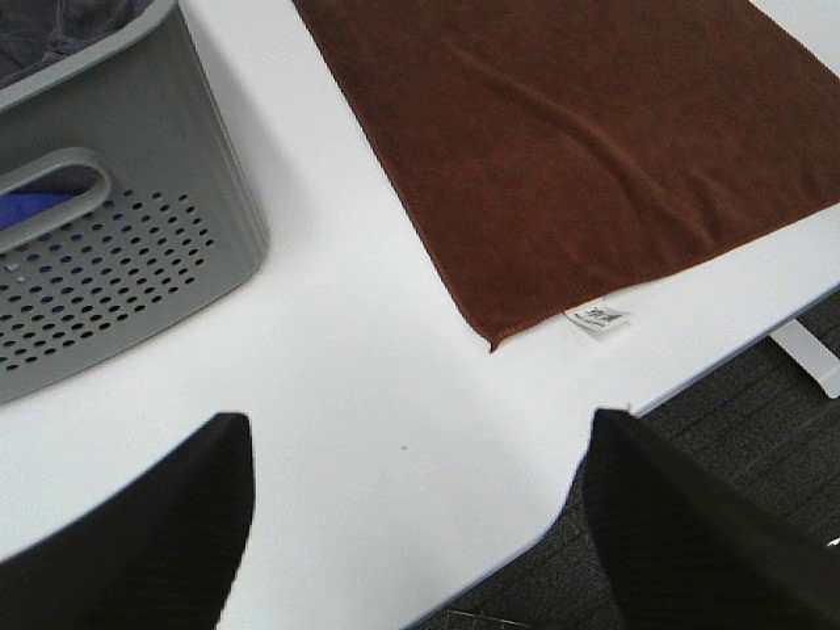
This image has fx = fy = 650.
The straight-line distance between the gripper tips and the towel at (591, 146) is 385 millimetres.
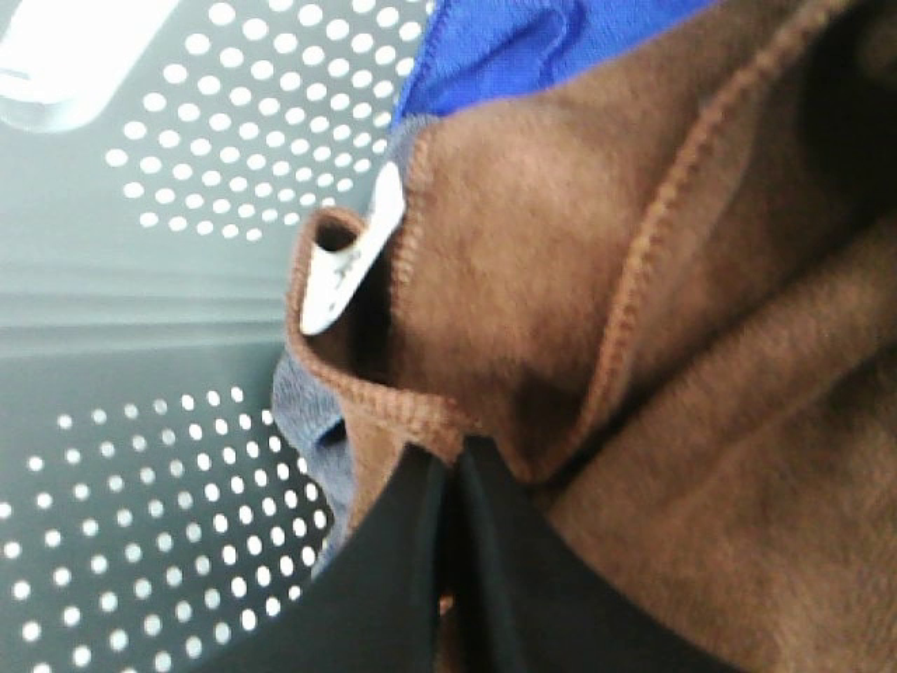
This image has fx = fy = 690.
The straight-line distance between the gripper tips and the blue cloth at (519, 42) is 139 millimetres.
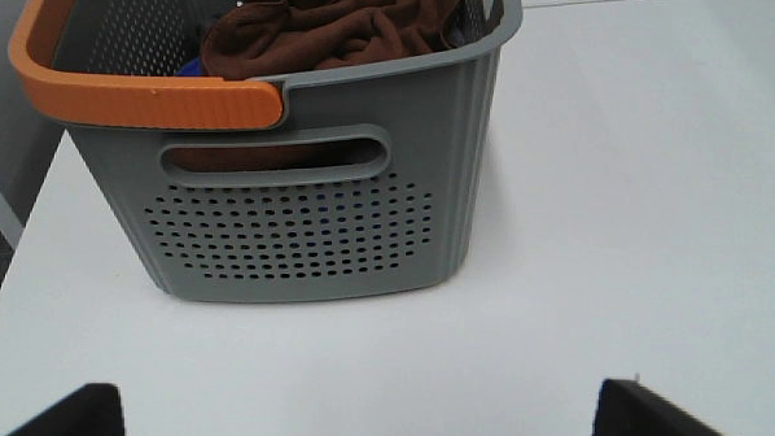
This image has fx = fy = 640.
The straight-line distance between the gripper tips and the grey perforated basket at (320, 222) is 265 millimetres.
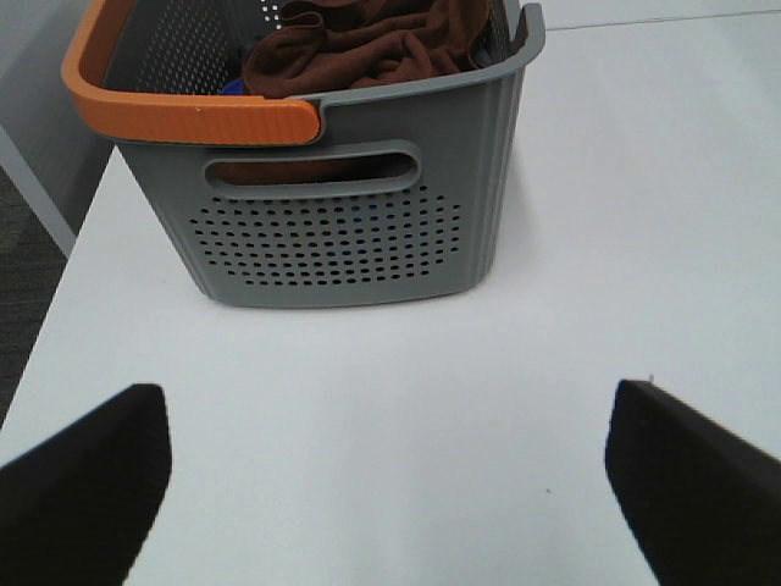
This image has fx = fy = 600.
The straight-line distance between the gripper tips and the brown towel at (366, 43) is 429 millimetres.
